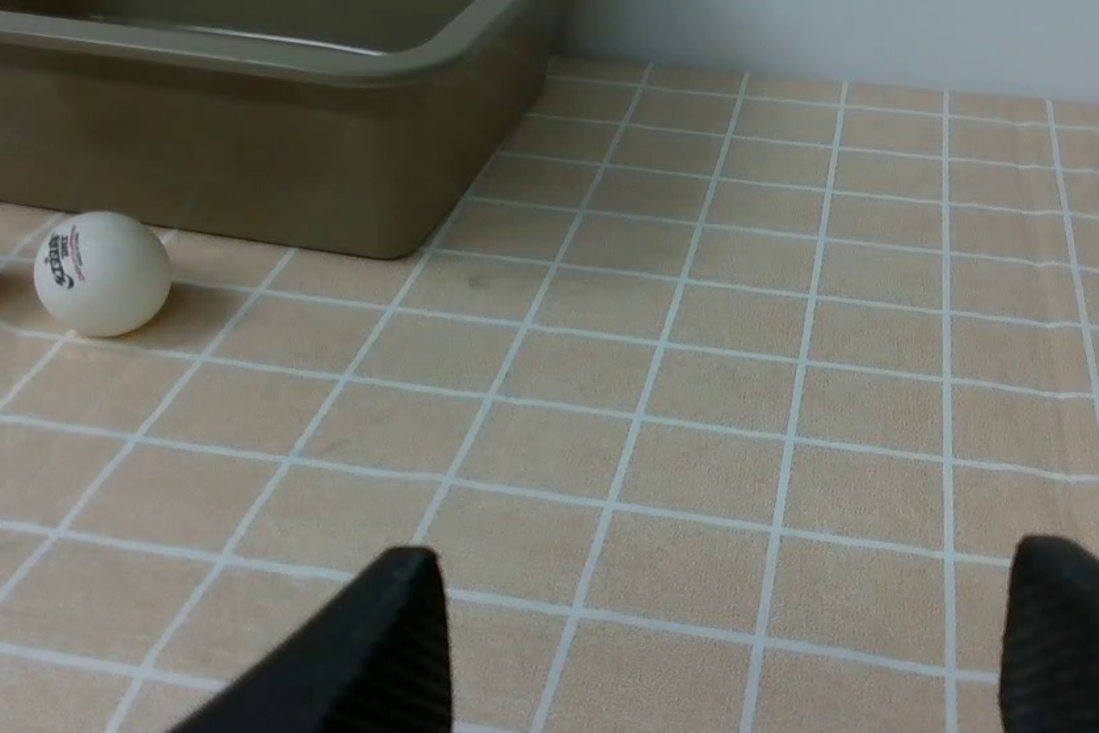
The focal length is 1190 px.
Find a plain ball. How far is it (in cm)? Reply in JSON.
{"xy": [102, 262], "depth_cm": 37.3}
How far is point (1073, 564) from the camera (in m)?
0.11
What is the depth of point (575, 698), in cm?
28.2
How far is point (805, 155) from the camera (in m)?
0.52
